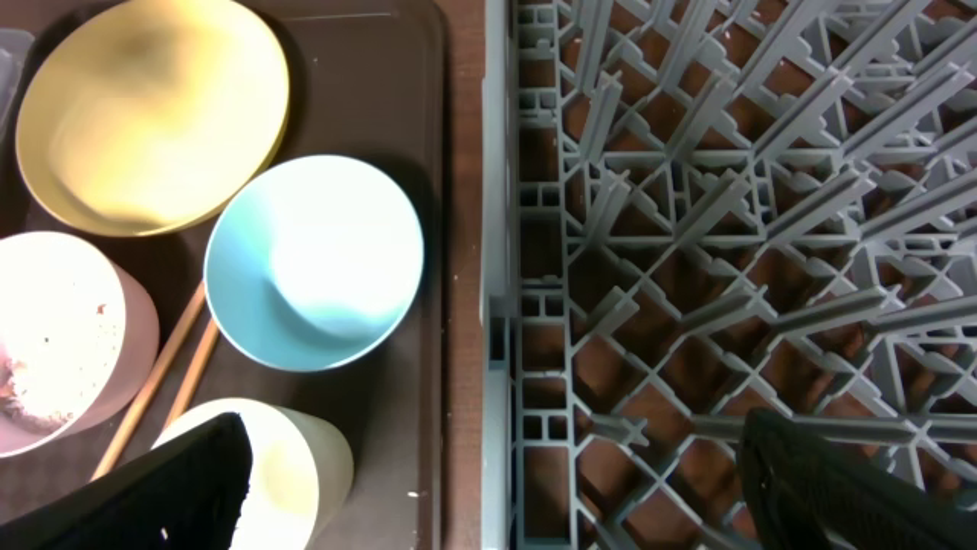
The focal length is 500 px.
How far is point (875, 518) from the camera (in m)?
0.064
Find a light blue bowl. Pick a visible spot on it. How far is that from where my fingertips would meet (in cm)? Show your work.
Where the fingertips would meet: at (483, 455), depth ~ 9.5 cm
Light blue bowl: at (313, 262), depth ~ 30.5 cm
Forward = object depth - fingertip depth = 30.5 - 9.5 = 21.0 cm
Right of the fingertips ~ -10.5 cm
Down from the fingertips ~ -4.2 cm
Straight-line distance = sqrt(forward**2 + right**2 + down**2) = sqrt(21.0**2 + (-10.5)**2 + (-4.2)**2) = 23.9 cm
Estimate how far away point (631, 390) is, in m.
0.276
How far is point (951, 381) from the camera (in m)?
0.260
